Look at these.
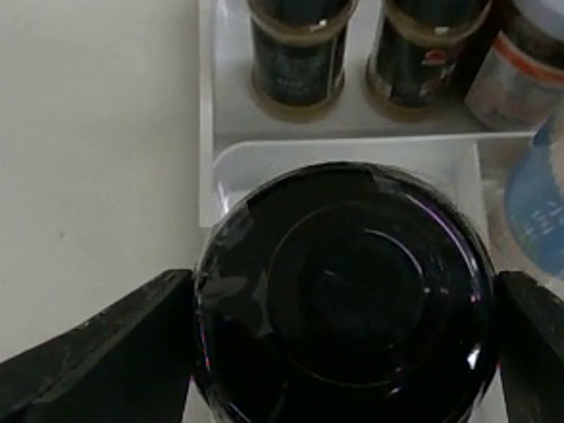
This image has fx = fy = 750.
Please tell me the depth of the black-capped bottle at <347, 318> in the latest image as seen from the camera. It's 131 mm away.
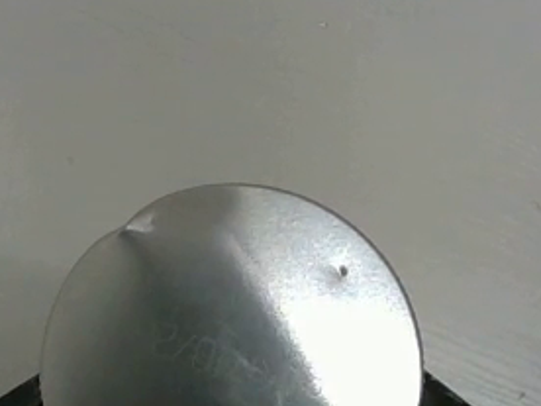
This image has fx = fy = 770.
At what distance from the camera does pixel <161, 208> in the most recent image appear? Maybe 116 mm.
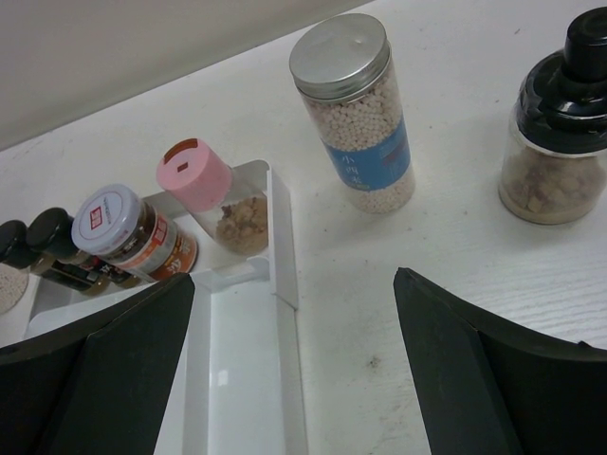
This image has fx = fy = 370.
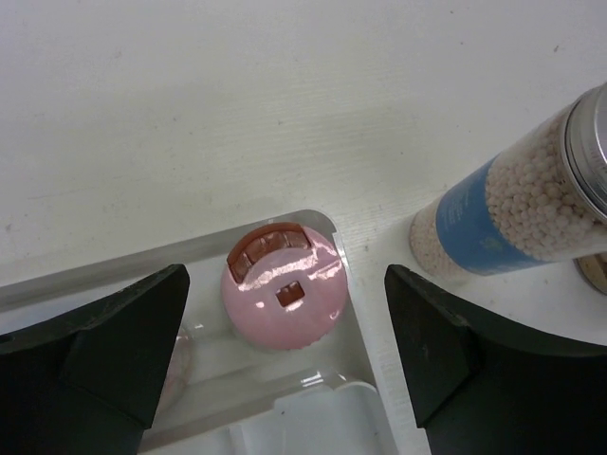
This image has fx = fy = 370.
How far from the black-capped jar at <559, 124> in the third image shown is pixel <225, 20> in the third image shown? approx 462 mm
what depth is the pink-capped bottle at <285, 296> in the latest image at It's 134 mm away.
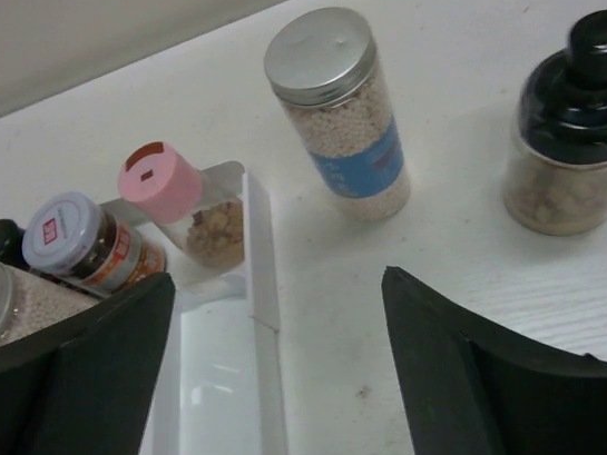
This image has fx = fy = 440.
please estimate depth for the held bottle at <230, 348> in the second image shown 109 mm or so.
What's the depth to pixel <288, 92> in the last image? 220 mm, roughly.
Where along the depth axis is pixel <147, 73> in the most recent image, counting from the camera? Around 526 mm.
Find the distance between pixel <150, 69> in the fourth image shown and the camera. Roughly 274 mm from the viewpoint.
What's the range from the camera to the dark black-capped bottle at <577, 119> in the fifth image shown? 200 mm from the camera.
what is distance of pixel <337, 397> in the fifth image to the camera Around 288 mm.
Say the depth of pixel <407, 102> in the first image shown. It's 308 mm away.
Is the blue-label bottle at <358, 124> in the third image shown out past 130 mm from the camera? yes
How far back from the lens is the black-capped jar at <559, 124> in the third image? I'd estimate 190 mm.
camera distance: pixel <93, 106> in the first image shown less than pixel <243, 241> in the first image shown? no
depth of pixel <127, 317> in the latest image Approximately 108 mm.
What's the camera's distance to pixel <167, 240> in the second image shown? That's 114 mm.
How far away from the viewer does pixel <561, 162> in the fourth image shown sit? Estimated at 130 mm.
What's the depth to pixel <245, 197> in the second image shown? 117 mm, roughly.
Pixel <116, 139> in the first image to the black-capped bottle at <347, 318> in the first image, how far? 217 mm
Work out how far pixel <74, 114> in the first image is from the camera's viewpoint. Its depth is about 330 mm.
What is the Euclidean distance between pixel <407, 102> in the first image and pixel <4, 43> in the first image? It's about 177 mm.
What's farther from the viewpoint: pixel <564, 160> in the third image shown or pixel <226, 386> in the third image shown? Pixel <226, 386> in the third image shown is the more distant one.
